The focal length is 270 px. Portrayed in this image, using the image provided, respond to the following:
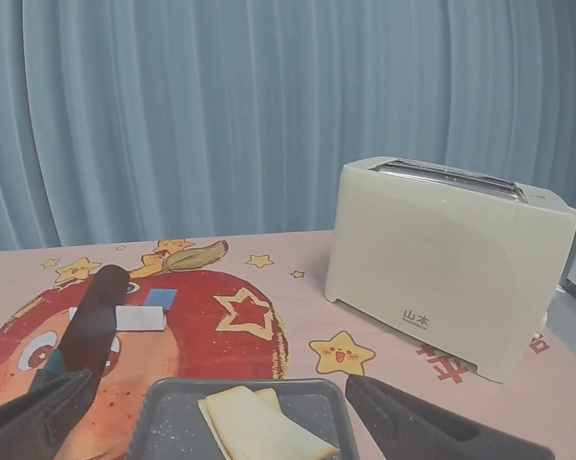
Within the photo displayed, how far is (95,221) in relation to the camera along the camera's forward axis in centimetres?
87.4

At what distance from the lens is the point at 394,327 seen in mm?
272

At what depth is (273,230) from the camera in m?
1.053

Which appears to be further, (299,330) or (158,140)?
(158,140)

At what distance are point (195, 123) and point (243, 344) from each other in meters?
0.800

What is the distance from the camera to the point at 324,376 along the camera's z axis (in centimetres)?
22.4

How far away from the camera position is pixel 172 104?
80.0 cm

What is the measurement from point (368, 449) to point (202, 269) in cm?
30.6

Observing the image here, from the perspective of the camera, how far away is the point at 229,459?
5.44 inches

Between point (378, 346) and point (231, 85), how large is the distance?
0.855 metres

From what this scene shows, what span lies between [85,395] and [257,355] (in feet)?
0.629

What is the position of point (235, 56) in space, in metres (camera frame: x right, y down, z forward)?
(-0.145, -0.568, 0.781)

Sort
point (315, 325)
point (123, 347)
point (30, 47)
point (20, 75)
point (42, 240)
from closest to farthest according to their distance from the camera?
1. point (123, 347)
2. point (315, 325)
3. point (30, 47)
4. point (20, 75)
5. point (42, 240)

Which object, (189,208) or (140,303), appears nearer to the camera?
(140,303)

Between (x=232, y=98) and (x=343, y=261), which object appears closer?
(x=343, y=261)

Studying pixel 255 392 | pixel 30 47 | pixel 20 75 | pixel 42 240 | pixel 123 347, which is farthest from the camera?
pixel 42 240

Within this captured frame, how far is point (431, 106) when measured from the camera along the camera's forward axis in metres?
0.962

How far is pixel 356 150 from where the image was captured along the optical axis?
1.004m

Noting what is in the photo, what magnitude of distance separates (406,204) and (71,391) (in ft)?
0.844

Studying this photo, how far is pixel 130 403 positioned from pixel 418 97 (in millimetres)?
1176

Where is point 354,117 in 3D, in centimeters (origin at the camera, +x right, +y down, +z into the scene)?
(25.0, -40.4, 95.9)

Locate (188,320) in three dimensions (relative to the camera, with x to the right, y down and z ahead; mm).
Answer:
(-109, 103, 279)

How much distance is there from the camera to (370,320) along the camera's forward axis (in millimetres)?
299
